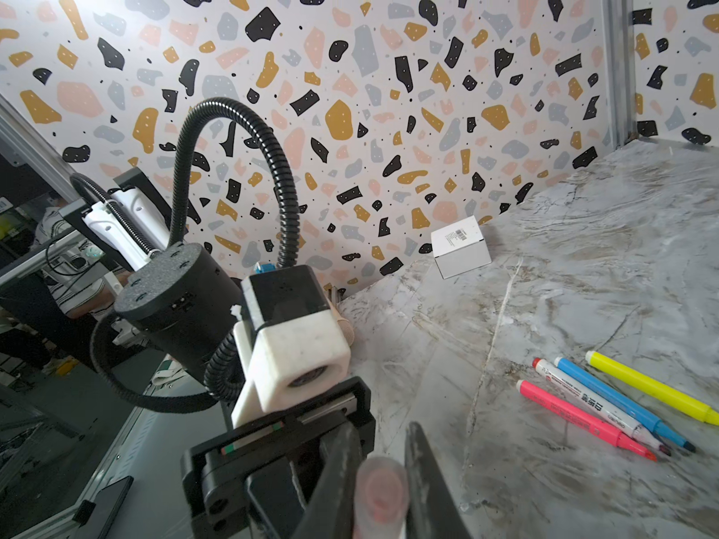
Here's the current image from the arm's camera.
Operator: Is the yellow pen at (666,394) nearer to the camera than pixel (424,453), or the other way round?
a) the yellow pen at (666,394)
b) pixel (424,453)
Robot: b) pixel (424,453)
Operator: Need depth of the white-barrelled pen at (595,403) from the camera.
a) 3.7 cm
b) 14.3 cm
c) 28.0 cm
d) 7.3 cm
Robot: c) 28.0 cm
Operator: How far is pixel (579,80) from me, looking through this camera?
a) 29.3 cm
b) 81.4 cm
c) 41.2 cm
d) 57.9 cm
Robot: d) 57.9 cm
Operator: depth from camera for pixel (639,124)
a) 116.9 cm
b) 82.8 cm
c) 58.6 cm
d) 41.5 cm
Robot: c) 58.6 cm
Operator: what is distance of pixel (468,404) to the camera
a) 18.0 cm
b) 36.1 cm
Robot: b) 36.1 cm
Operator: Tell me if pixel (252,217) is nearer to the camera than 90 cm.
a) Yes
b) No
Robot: a) Yes
